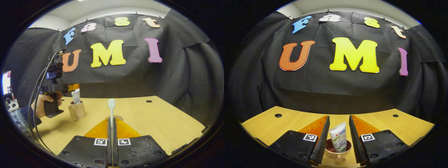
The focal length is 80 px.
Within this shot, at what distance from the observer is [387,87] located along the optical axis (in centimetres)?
46.4

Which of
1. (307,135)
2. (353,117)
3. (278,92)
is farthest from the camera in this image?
(278,92)

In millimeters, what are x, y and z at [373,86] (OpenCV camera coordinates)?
(253, 16, 456)

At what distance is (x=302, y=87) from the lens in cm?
45.4

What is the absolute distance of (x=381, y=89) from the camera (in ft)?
1.52

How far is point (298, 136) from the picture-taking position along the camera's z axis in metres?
0.06

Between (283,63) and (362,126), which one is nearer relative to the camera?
(362,126)

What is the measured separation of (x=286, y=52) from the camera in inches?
17.97

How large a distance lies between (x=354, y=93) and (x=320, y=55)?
0.37 metres

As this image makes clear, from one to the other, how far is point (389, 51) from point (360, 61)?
308 mm

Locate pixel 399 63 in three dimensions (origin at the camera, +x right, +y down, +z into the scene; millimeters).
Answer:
(526, -202, 431)

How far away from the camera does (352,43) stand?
454 mm

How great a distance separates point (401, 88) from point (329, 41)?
29.00 inches

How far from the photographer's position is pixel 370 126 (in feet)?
0.28

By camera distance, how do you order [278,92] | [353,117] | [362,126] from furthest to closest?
[278,92]
[353,117]
[362,126]

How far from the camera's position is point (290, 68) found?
0.46m

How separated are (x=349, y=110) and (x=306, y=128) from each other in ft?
1.43

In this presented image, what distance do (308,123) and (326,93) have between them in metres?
0.23

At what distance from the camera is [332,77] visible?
45.8cm

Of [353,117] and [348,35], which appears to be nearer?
[353,117]

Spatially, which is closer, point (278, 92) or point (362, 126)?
point (362, 126)

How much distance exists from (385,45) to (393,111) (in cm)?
65.0

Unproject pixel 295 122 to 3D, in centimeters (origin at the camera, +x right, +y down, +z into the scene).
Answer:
(-22.4, 23.6, 31.1)
